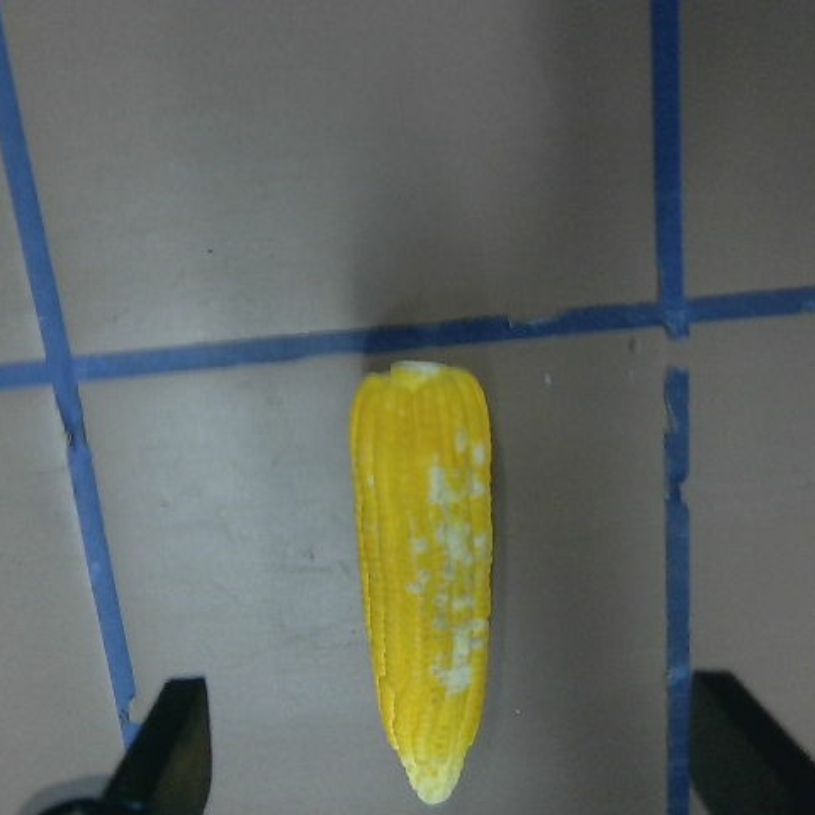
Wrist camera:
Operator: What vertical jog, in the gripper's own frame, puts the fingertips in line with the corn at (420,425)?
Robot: 40 mm up.
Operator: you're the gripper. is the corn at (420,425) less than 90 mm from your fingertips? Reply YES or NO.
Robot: NO.
